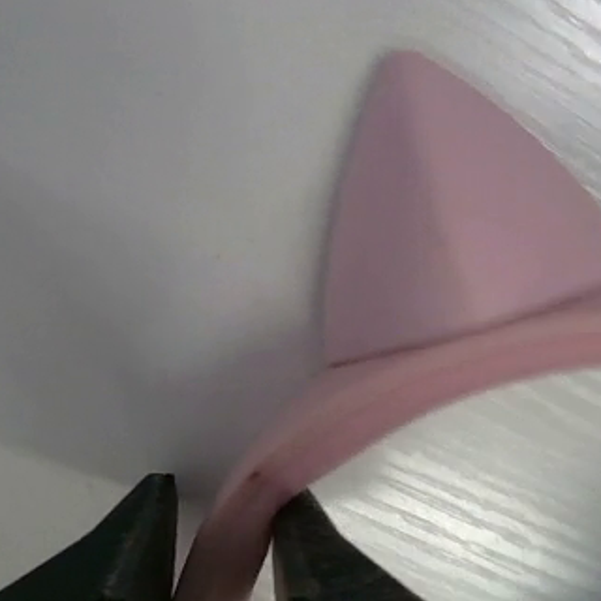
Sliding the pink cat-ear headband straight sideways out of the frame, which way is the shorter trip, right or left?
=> Right.
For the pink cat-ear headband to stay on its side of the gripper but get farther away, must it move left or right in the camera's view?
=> Right.
